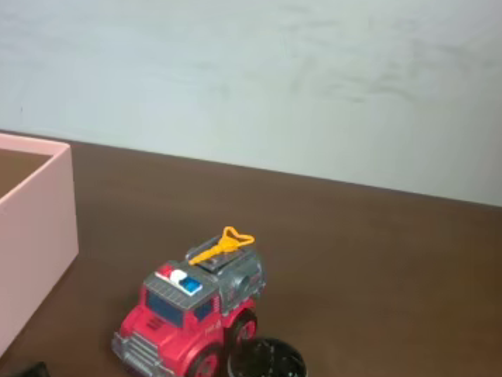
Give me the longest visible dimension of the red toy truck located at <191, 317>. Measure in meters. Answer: 0.107
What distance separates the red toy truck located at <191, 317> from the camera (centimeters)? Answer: 27.0
